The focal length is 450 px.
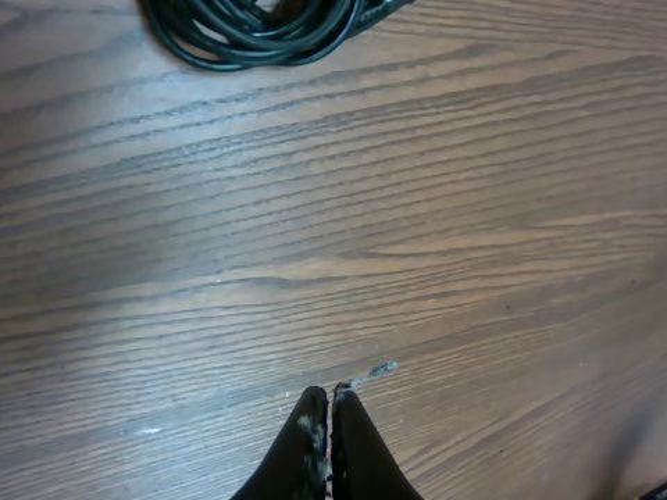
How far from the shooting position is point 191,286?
0.23m

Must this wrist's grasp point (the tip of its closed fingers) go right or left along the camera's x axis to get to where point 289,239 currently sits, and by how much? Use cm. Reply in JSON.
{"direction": "left", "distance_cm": 2.3}

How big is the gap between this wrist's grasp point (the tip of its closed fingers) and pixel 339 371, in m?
0.20

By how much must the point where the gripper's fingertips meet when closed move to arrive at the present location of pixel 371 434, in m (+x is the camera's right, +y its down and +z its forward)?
(0.007, -0.005, -0.023)

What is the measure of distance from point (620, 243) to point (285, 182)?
31.3cm

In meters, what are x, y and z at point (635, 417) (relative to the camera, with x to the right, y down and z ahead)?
(0.331, 0.183, 0.488)

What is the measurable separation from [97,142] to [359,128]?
0.429ft

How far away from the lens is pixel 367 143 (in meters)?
0.26

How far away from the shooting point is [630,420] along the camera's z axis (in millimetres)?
482

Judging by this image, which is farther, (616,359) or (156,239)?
(616,359)

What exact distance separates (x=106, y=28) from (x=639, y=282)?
1.518 ft

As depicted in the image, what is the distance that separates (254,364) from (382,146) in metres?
0.15

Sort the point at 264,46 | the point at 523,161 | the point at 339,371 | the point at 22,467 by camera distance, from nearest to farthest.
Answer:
the point at 264,46
the point at 22,467
the point at 339,371
the point at 523,161

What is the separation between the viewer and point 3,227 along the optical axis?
190mm

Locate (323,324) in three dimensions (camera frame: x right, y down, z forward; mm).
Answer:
(-6, 45, 275)

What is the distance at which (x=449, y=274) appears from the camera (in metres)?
0.31

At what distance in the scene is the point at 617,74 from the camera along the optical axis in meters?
0.33

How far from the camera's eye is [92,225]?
8.08 inches

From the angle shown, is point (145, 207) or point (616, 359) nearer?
point (145, 207)

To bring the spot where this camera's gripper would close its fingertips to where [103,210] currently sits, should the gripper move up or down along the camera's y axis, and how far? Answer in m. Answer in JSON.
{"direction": "up", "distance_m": 0.052}

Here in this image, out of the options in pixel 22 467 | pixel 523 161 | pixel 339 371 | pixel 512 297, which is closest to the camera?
pixel 22 467

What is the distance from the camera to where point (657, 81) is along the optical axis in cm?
35.2

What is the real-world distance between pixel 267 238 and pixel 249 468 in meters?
0.15

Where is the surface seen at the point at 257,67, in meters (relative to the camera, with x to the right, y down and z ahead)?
(-0.037, -0.088, 0.218)

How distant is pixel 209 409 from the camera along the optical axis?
0.842ft

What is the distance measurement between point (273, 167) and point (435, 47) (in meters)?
0.12

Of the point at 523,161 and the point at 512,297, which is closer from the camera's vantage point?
the point at 523,161
